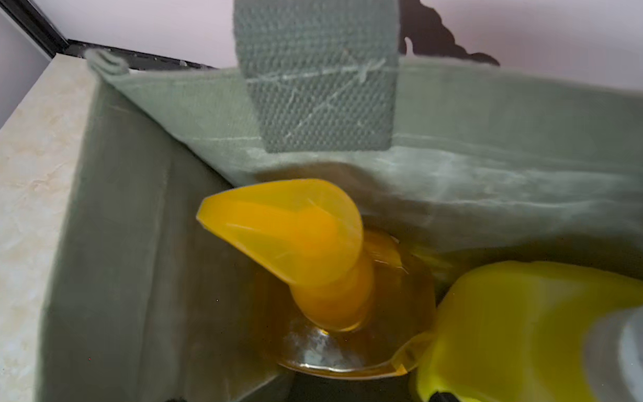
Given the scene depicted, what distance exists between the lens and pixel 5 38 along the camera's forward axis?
55.7cm

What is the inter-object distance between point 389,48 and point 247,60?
3.7cm

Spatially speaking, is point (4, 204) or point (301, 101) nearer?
point (301, 101)

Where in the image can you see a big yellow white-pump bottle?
(543,350)

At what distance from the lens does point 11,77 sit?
0.576 meters

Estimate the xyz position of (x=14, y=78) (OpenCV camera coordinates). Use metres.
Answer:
(-0.517, -0.191, 0.580)

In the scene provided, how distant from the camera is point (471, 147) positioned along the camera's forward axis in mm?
102

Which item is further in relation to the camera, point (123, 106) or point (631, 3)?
point (631, 3)

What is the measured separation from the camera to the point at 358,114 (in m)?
0.102

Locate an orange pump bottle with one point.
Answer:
[308,252]

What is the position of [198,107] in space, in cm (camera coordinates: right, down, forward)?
(-4.0, -2.8, 11.3)

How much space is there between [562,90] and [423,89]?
29 millimetres

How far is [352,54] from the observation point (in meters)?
0.088

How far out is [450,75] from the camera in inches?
3.36

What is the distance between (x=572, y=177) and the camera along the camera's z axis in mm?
102

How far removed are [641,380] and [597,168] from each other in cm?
5.7

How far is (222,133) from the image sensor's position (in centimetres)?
12.2

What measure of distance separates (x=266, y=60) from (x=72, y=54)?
684mm

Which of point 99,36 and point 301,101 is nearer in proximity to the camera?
point 301,101
